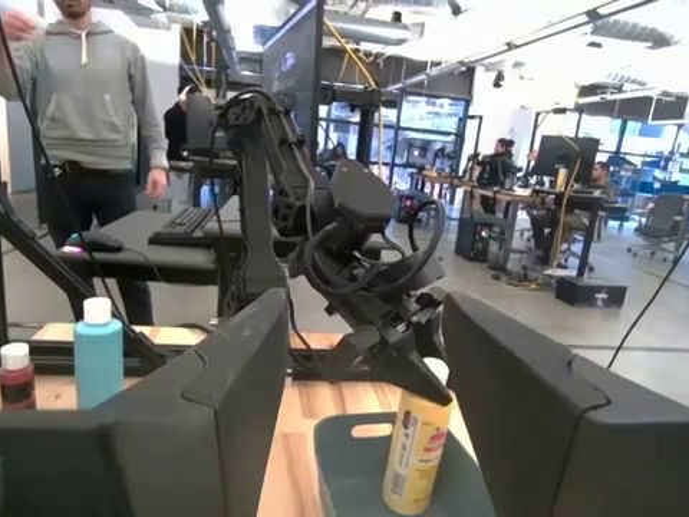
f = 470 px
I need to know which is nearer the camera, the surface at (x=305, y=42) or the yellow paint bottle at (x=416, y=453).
the yellow paint bottle at (x=416, y=453)
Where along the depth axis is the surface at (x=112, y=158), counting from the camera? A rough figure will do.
6 ft
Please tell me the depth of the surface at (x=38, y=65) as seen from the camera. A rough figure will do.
5 ft
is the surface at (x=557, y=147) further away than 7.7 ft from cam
yes
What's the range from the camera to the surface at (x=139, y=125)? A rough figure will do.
6 ft
